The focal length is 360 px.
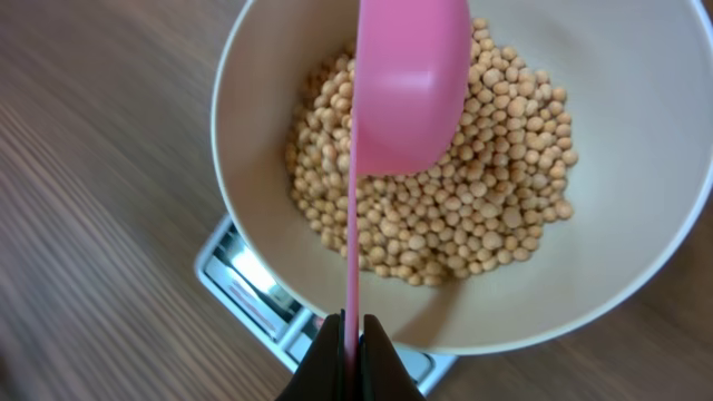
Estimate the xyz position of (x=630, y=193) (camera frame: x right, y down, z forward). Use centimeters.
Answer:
(10.0, -0.2, 12.9)

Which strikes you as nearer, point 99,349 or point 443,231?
point 443,231

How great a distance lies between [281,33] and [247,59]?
0.071 ft

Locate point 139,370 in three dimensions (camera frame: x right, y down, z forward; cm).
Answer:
(-14.3, 11.5, 24.0)

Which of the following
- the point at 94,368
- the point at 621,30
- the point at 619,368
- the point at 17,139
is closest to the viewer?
the point at 621,30

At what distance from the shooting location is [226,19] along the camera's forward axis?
0.27 m

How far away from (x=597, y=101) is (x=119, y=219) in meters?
0.30

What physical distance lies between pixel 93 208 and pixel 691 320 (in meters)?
0.38

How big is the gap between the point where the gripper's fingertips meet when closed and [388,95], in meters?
0.07

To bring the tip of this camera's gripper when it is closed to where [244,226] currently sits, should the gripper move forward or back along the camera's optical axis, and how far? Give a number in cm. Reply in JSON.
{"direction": "forward", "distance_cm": 3.5}

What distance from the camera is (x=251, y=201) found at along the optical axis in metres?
0.14

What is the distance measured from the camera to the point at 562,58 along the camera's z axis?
0.16 m

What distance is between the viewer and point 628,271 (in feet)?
0.35

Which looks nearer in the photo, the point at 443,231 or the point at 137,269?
the point at 443,231

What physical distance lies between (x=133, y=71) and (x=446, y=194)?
259 millimetres

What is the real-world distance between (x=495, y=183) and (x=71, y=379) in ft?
1.00

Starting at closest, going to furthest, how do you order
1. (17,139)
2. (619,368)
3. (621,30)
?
(621,30), (619,368), (17,139)

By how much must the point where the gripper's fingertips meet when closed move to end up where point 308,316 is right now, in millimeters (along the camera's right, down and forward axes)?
(-25, 32, 110)

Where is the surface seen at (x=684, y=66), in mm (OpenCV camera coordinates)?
(107, -43, 115)

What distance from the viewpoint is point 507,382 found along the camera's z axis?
19.7 centimetres

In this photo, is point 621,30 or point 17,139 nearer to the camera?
point 621,30

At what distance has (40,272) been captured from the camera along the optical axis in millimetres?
267

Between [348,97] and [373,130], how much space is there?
0.231ft

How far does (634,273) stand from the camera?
10.5cm

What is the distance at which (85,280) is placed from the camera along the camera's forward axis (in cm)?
25.9

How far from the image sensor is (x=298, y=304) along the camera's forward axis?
0.681 feet

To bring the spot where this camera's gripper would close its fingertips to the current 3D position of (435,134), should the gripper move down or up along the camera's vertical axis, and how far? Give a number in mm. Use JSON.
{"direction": "up", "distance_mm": 55}
